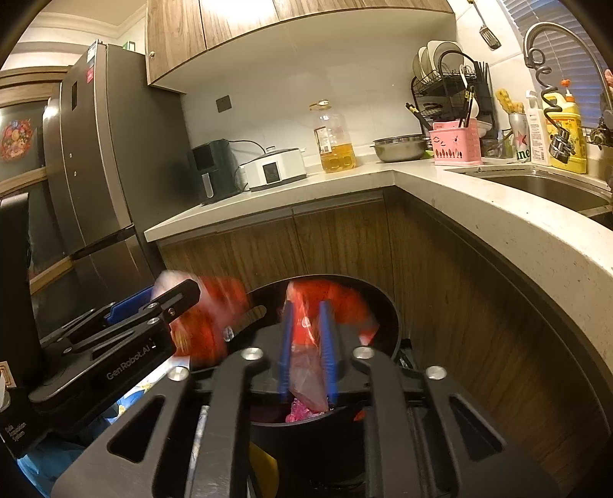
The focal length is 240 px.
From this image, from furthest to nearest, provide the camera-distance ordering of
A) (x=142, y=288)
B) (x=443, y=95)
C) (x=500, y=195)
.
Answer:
(x=443, y=95), (x=142, y=288), (x=500, y=195)

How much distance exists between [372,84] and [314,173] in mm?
603

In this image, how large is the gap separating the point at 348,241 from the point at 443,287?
1.210 ft

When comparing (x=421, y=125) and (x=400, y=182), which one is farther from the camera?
(x=421, y=125)

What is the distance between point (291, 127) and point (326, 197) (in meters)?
0.665

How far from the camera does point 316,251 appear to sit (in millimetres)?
790

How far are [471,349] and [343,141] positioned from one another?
0.922 meters

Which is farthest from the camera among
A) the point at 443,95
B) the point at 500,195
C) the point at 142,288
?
the point at 443,95

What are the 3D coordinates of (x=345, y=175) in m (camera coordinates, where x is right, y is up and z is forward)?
(0.127, 0.239, 0.714)

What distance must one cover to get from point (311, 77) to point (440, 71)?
0.672 metres

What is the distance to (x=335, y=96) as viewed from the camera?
104.1 centimetres

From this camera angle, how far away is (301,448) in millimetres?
147

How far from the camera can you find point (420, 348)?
68.2cm

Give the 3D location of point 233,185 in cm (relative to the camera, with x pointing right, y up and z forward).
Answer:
(-35.3, 32.7, 110.9)

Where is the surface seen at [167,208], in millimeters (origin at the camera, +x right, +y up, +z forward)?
(-665, 210, 995)

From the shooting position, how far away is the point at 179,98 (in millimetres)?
1064

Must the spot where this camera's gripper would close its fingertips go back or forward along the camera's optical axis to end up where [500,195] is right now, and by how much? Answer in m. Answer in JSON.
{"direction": "forward", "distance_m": 0.076}

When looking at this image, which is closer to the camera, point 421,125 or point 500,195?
point 500,195

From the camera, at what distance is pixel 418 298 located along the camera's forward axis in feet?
2.195

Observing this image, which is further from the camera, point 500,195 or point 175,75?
point 175,75

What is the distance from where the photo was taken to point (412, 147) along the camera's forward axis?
87.9cm

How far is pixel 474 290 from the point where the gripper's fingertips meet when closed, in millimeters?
313

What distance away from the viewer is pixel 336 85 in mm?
1015

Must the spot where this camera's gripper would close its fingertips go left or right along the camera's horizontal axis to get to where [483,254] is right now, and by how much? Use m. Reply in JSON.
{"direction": "right", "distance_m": 0.245}

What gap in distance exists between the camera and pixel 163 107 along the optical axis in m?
0.933

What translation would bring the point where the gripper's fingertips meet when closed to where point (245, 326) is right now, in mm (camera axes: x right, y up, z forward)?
(-87, -72, 192)

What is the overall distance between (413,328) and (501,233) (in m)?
0.688
